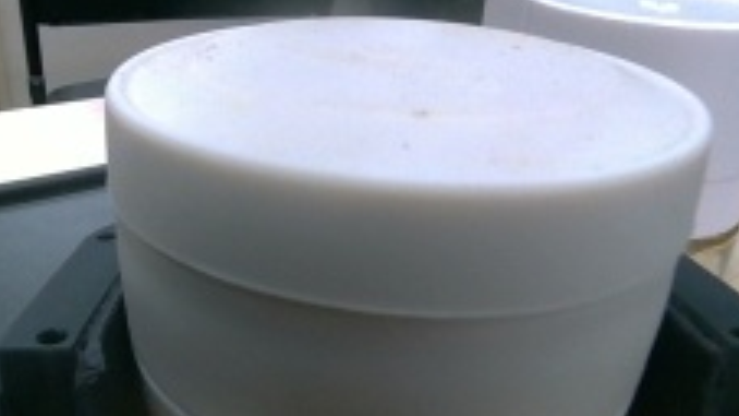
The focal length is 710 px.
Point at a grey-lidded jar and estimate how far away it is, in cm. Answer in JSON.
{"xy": [390, 302], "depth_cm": 5.5}
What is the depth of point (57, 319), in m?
0.076
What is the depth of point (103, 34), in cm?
157.6
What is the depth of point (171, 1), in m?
1.019
